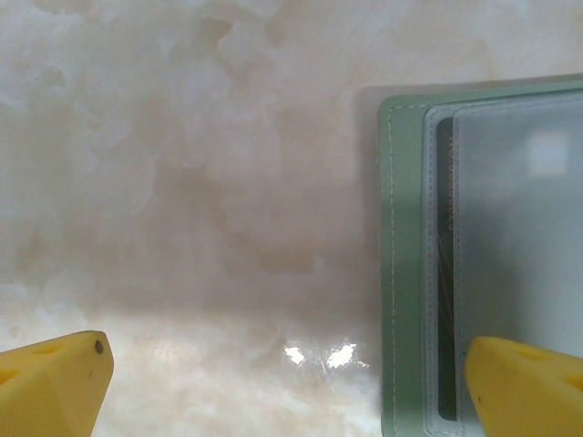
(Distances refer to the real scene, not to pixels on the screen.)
How distant is point (212,295) from point (481,165)? -> 9.4 centimetres
How far back from the lens is the table located at (182,182)? -> 12.6 centimetres
As seen in the photo, which lies farther from the camera: point (40,54) or point (318,220)? -> point (40,54)
Give me the depth of point (212,295). -> 12.8 centimetres
Which one is more in the foreground, point (258,273) or point (481,165)? -> point (481,165)
From the table located at (182,182), how far is point (318,220)? -> 5.0 centimetres
Please report the distance between the lens and point (412,338). -> 10.3 centimetres
